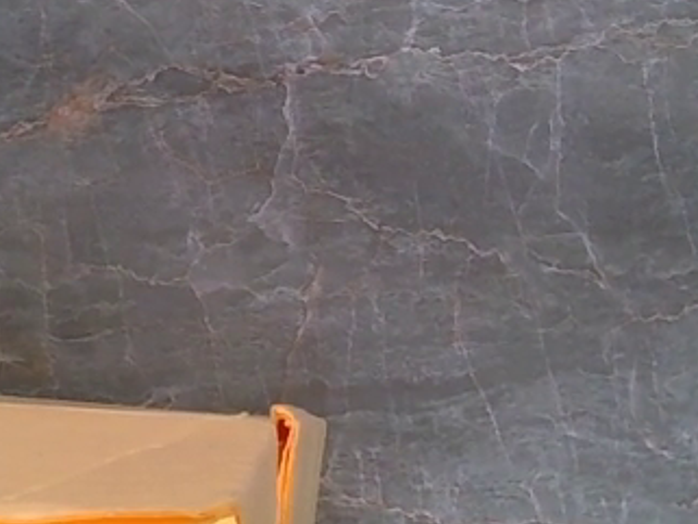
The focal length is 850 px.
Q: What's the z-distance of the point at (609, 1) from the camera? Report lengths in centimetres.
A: 23.3
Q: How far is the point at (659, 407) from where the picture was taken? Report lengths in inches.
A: 8.4
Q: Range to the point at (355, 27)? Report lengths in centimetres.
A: 23.5
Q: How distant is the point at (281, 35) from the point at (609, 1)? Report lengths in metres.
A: 0.087
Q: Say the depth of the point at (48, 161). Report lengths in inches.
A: 9.2
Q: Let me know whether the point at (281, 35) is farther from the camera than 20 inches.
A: No
